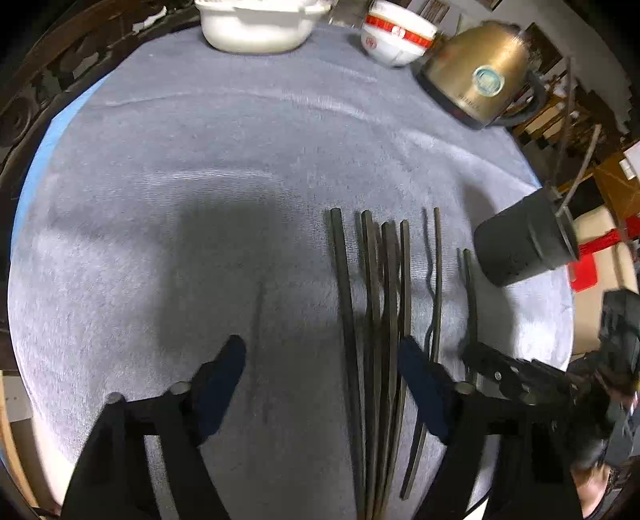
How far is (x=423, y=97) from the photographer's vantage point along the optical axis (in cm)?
28.6

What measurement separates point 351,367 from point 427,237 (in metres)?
0.125

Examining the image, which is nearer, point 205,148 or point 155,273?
point 155,273

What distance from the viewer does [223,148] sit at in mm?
161

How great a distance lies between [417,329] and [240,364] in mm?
126

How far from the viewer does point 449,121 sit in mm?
286

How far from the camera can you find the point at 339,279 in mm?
159

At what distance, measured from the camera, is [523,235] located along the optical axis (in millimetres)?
157

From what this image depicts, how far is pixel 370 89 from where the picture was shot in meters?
0.244

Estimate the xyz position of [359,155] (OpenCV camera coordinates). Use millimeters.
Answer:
(36, -105, 198)

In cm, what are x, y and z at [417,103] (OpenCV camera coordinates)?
(14.3, -24.9, 27.2)

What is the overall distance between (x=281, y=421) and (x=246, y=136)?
0.207 m

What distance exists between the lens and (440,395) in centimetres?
7.1

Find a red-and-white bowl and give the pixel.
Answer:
[395, 36]

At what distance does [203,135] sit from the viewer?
16.0 centimetres

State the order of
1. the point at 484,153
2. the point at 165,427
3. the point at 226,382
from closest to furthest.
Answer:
the point at 165,427 → the point at 226,382 → the point at 484,153

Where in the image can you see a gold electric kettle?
(480, 76)

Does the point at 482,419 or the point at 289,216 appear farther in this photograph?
the point at 289,216

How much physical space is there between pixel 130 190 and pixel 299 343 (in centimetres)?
16.2
